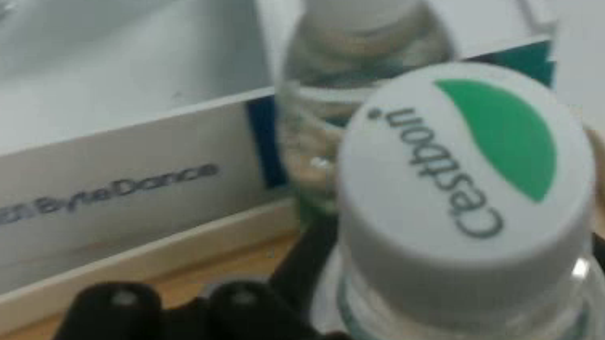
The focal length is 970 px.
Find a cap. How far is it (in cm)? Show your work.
Pixel: (469, 167)
Opposite edges: (466, 64), (466, 324)
Apparent size = 324 - 64 = 260 px
Physical size ≈ 4.0 cm
Depth = focal length · physical size / apparent size = 970 · 4.0 / 260 = 14.9 cm
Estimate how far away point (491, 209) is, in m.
0.132
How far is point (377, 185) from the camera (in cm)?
13.7
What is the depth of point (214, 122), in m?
0.374
